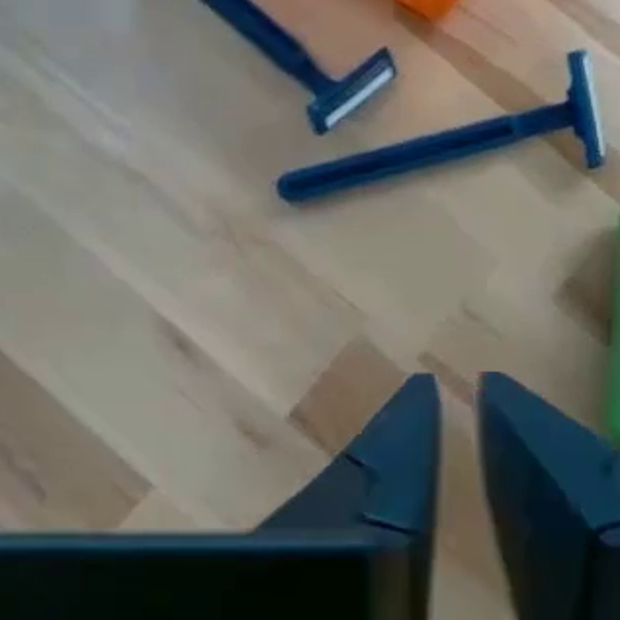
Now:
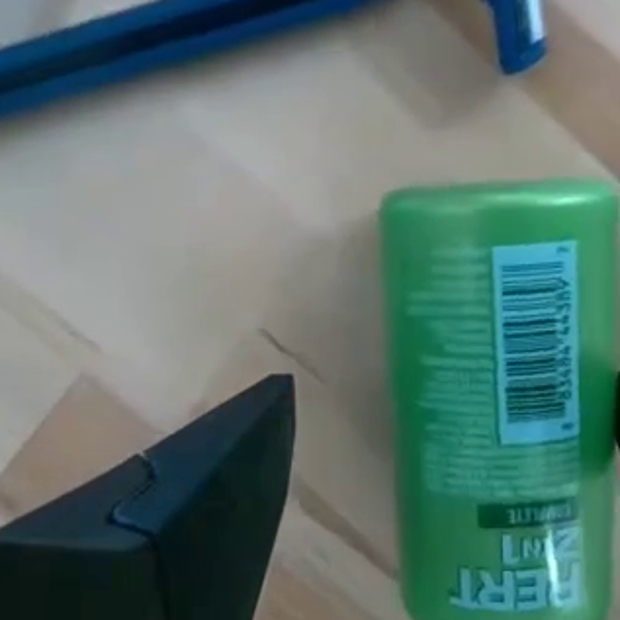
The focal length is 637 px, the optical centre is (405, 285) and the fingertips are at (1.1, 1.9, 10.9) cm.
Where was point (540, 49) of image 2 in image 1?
[602, 161]
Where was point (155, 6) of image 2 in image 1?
[419, 139]
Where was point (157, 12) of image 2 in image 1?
[421, 141]
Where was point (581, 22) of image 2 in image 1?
[619, 151]
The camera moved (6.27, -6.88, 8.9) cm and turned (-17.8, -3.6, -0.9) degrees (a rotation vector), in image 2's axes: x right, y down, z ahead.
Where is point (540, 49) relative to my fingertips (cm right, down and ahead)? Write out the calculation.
Same point in image 1: (602, 161)
Lens distortion: small
With the camera's turn undone = (602, 161) rotated by (17.8, 3.6, 0.9) degrees = (678, -67)
Shift in x = 678 − 540 = 138 px
Pixels from centre = 678 − 405 = 273 px
Depth = (focal length × move right − pixels from centre × move ahead) / shift = (637 × 6.27 − 273 × 8.9) / 138 = (3993.99 − 2429.7) / 138 = 1564.29 / 138 = 11.3 cm
Right of the camera = (x − centre x) × depth / focal length = (540 − 405) × 11.3 / 637 = 2.4 cm
Down from the camera = (y − centre y) × depth / focal length = (49 − 285) × 11.3 / 637 = -4.2 cm
From the fingertips = (right, down, depth) − fingertips = (2.4, -4.2, 11.3) − (1.1, 1.9, 10.9) = (1.3, -6.1, 0.4) cm
Is that point where the fingertips would close? no
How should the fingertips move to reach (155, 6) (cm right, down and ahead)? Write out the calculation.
Same point in image 1: (419, 139)
Lens distortion: small
With the camera's turn undone = (419, 139) rotated by (17.8, 3.6, 0.9) degrees = (468, -94)
Shift in x = 468 − 155 = 313 px
Pixels from centre = 468 − 405 = 63 px
Depth = (focal length × move right − pixels from centre × move ahead) / shift = (637 × 6.27 − 63 × 8.9) / 313 = (3993.99 − 560.7) / 313 = 3433.29 / 313 = 11.0 cm
Right of the camera = (x − centre x) × depth / focal length = (155 − 405) × 11.0 / 637 = -4.3 cm
Down from the camera = (y − centre y) × depth / focal length = (6 − 285) × 11.0 / 637 = -4.8 cm
From the fingertips = (right, down, depth) − fingertips = (-4.3, -4.8, 11.0) − (1.1, 1.9, 10.9) = (-5.4, -6.7, 0.1) cm
Is that point where the fingertips would close? no
